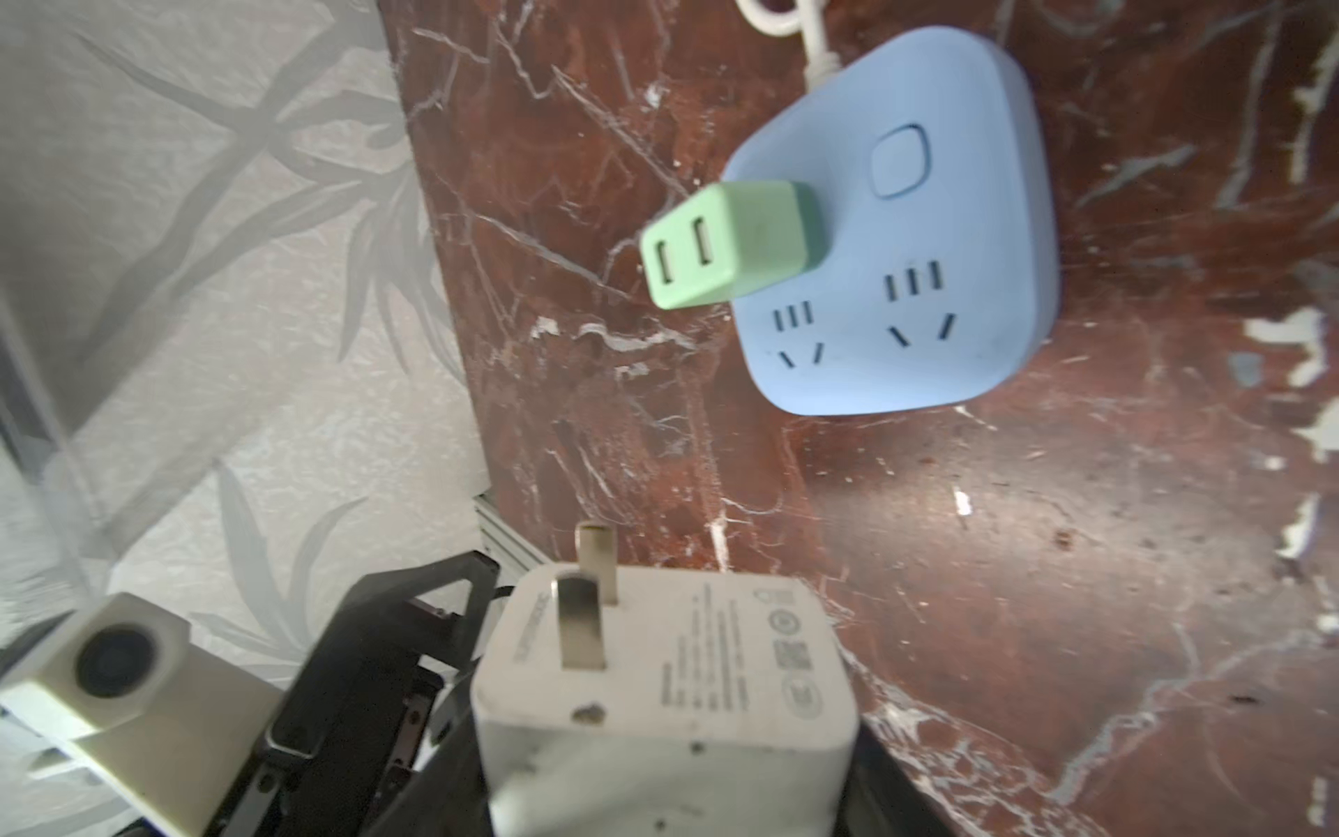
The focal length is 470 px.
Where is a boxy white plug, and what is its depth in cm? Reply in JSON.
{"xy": [690, 730], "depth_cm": 6.3}
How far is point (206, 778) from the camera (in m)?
0.17
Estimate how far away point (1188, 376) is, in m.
0.12
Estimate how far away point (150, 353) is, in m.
0.45
